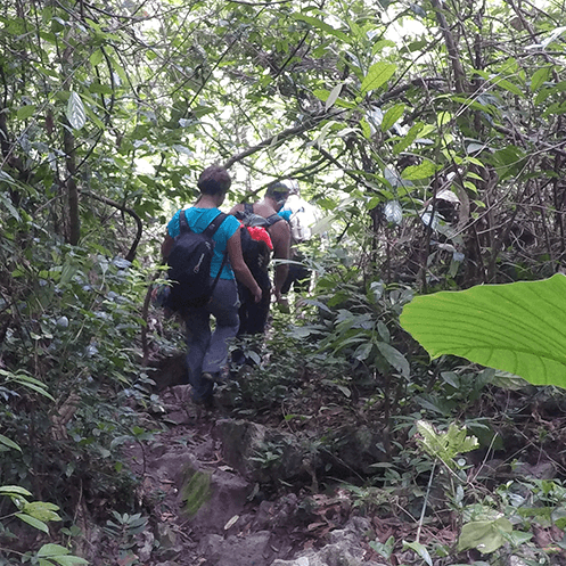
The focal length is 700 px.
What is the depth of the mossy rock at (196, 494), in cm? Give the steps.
Edge pixels: (207, 470), (184, 514)
True size ~ 26.7 cm
Apparent size = sqrt((207 - 184)**2 + (514 - 470)**2) = 50 px
Distance = focal length * true size / apparent size = 700 * 26.7 / 50 = 373.8 cm
